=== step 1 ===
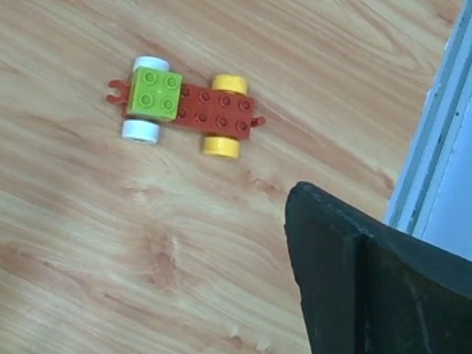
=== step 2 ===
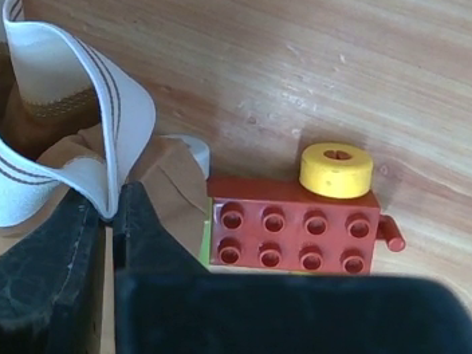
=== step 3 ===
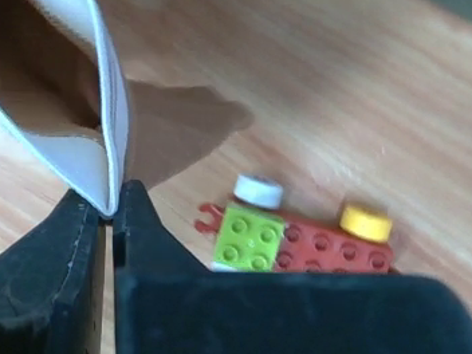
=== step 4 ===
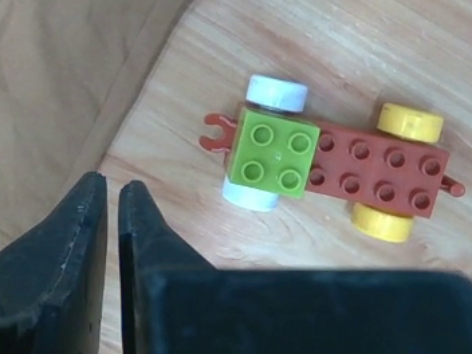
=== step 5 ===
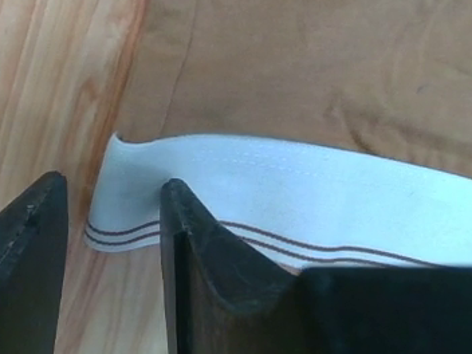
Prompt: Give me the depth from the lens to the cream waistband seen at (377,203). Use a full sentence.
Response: From where the picture was taken, the cream waistband seen at (377,203) is about 0.179 metres away.

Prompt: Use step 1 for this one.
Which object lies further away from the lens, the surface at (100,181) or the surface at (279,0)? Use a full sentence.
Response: Depth comparison of the surface at (100,181) and the surface at (279,0): the farther is the surface at (279,0).

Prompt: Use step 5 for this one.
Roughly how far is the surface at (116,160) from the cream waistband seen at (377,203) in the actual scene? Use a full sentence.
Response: The surface at (116,160) and the cream waistband seen at (377,203) are 0.079 metres apart.

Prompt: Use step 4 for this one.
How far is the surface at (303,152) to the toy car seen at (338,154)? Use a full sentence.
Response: The vector from the surface at (303,152) to the toy car seen at (338,154) has a length of 0.031 metres.

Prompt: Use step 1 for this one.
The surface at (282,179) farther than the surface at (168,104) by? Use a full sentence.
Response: The range offset of the surface at (282,179) beyond the surface at (168,104) is 0.085 metres.

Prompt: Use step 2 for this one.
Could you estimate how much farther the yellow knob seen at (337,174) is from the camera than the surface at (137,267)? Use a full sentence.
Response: The depth offset of the yellow knob seen at (337,174) relative to the surface at (137,267) is 0.141 metres.

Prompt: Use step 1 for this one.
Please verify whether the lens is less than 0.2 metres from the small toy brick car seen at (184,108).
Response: no

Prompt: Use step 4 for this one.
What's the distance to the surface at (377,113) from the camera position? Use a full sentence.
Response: The depth of the surface at (377,113) is 0.297 metres.

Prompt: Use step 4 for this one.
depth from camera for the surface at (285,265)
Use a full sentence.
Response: The camera sees the surface at (285,265) at a depth of 0.310 metres.

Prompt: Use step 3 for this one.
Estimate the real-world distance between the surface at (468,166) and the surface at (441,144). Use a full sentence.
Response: The distance separating the surface at (468,166) and the surface at (441,144) is roughly 0.020 metres.

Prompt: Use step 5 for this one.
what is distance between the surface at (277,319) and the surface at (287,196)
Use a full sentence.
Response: Taking depth into account, the surface at (277,319) and the surface at (287,196) are 0.125 metres apart.

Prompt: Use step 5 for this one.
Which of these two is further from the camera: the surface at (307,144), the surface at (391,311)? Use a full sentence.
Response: Given the surface at (307,144) and the surface at (391,311), the farther one from the lens is the surface at (307,144).

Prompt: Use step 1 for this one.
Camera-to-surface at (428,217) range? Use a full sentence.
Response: The distance from the camera to the surface at (428,217) comes out to 0.574 metres.

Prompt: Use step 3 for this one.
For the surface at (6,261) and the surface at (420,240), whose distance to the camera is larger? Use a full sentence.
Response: Of the pair the surface at (6,261) and the surface at (420,240), the one farther out is the surface at (420,240).

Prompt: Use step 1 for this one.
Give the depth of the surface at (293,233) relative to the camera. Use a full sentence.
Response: The distance between the lens and the surface at (293,233) is 0.144 metres.

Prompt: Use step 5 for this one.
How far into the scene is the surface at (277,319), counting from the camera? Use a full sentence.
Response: Judging by eye, the surface at (277,319) is 0.044 metres from the camera.

